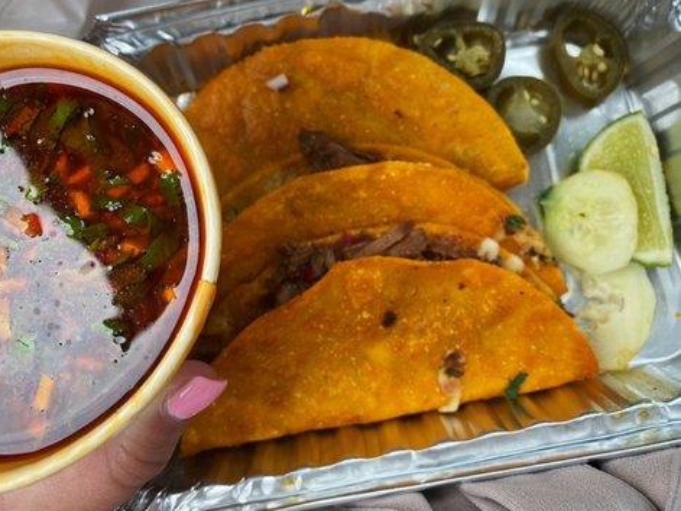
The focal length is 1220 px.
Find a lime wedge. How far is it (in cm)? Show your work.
Pixel: (642, 178)
Edge pixels: (616, 120), (665, 265)
Span in pixels = √((665 − 616)² + (265 − 120)²) = 153 px
Physical span ≈ 5.3 cm
Depth = focal length × physical span ÷ span in pixels = 1220 × 5.3 ÷ 153 = 42.3 cm
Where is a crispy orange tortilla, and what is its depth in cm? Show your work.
Pixel: (388, 359)
Edge pixels: (185, 432), (564, 313)
Span in pixels = √((564 − 185)² + (432 − 313)²) = 397 px
Physical span ≈ 12.4 cm
Depth = focal length × physical span ÷ span in pixels = 1220 × 12.4 ÷ 397 = 38.1 cm
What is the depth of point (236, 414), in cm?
38.1
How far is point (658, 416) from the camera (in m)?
0.386
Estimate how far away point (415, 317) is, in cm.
38.2
